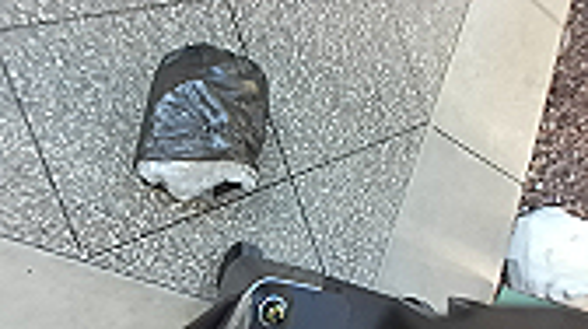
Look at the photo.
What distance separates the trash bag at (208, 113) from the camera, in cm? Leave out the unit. 69.8
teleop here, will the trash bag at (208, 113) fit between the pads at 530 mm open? Yes.
